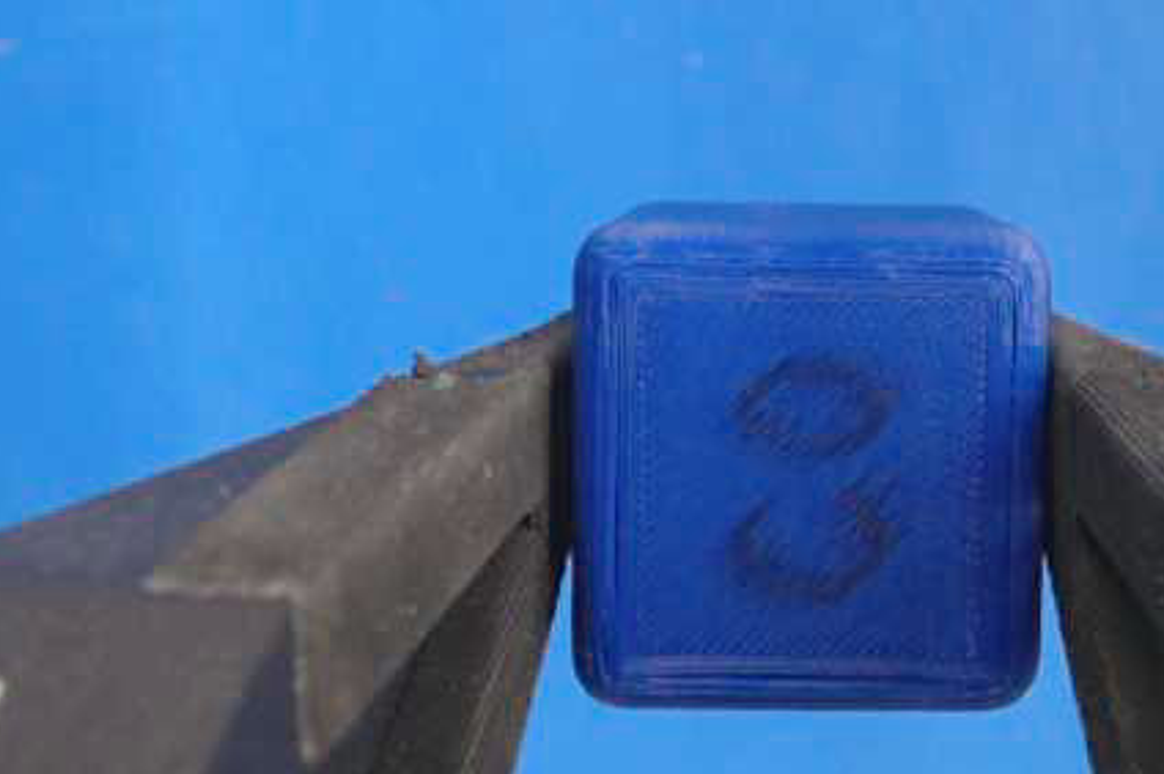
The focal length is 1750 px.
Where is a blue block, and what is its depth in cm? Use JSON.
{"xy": [813, 456], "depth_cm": 13.9}
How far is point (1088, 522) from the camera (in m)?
0.133
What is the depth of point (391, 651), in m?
0.107
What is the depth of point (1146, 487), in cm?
11.5
